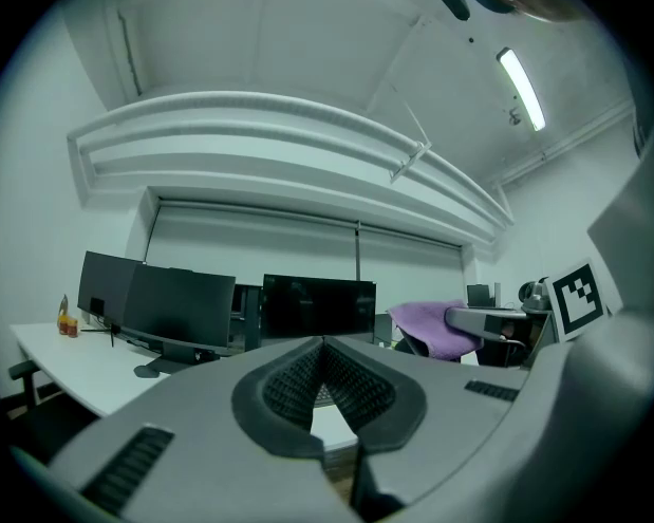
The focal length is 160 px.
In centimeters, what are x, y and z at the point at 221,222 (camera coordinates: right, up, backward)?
(-83.9, 31.0, -111.1)

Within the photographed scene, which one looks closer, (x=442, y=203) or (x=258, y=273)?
(x=258, y=273)

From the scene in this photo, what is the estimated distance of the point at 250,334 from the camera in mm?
1063

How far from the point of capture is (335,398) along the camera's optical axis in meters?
0.09

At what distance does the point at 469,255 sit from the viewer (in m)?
1.87

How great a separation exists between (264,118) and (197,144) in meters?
0.60

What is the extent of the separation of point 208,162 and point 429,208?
2.07 meters

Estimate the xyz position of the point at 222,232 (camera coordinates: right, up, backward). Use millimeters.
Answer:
(-814, 221, -1099)

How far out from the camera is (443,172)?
1010mm

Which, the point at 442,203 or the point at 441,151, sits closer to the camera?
the point at 442,203

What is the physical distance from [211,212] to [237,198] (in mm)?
266

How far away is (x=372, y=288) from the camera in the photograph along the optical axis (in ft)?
3.06

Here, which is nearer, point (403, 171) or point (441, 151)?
point (403, 171)

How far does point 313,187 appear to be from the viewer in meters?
1.20

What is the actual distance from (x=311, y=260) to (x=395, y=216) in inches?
34.60

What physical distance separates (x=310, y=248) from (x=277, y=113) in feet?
4.24

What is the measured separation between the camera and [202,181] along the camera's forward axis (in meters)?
0.91

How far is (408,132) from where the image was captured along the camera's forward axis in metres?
1.58

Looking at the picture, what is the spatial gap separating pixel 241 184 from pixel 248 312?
3.100 feet

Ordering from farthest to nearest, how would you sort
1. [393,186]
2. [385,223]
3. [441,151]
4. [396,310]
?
[441,151], [385,223], [393,186], [396,310]

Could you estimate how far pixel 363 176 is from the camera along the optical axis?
121.4 centimetres

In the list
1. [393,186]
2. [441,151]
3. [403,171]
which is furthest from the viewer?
[441,151]

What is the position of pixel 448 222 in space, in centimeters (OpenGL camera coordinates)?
(150.8, 47.9, -168.6)
